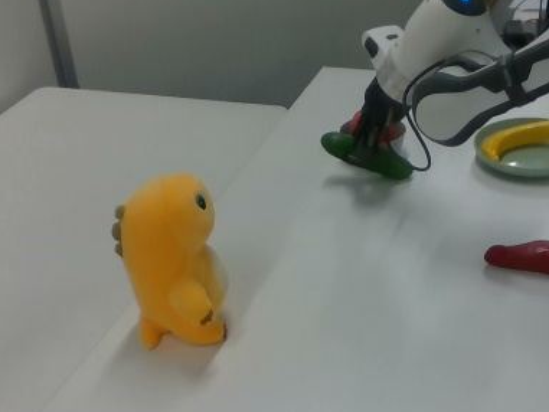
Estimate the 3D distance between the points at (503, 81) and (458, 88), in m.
0.06
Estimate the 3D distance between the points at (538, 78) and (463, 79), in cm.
10.1
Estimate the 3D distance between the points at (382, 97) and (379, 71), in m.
0.04
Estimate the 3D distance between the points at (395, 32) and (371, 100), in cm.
10.6
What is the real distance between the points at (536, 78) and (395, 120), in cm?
31.5
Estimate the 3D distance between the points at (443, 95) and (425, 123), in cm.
4.6
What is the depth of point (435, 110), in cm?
116.5
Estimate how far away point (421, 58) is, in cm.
123.3
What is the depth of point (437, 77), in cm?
117.5
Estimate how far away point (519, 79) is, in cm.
108.9
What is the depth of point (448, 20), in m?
1.18
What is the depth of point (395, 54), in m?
1.27
